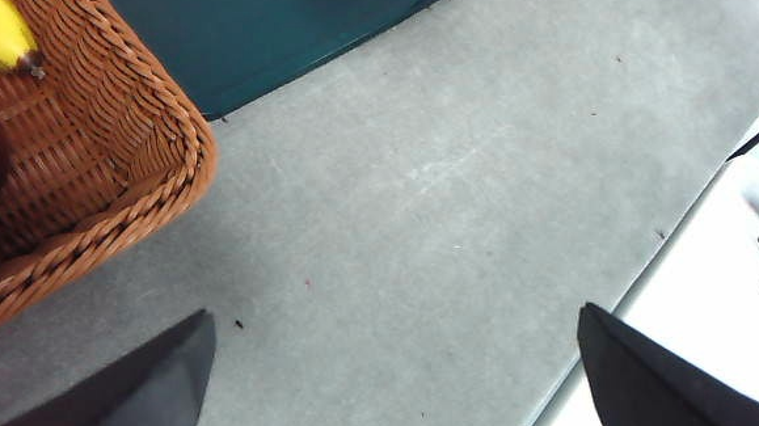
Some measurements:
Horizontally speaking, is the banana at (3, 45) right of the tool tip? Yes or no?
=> no
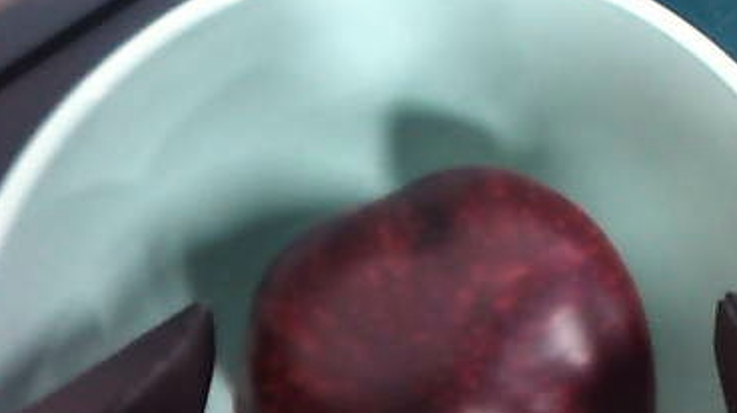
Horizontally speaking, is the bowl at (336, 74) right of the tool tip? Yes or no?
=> no
